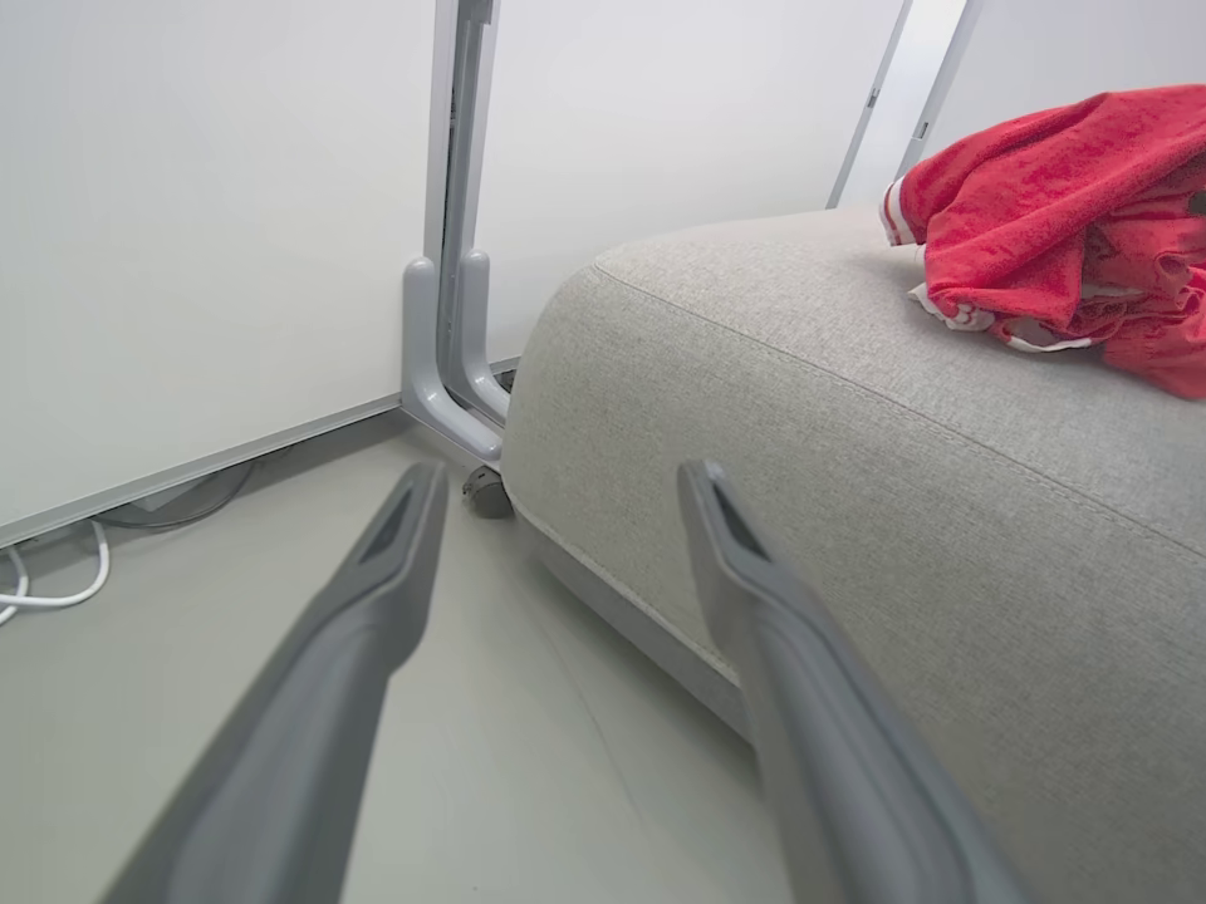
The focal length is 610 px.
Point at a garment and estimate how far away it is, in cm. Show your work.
Location: (1075, 261)
Edge pixels: (1063, 107), (1108, 363)
Size in pixels = sqrt((1108 - 1063)**2 + (363 - 107)**2) = 260 px
True size ~ 14.7 cm
Distance = focal length * true size / size in pixels = 610 * 14.7 / 260 = 34.5 cm
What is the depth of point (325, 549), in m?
0.613
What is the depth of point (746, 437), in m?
0.365
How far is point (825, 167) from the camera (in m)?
1.328
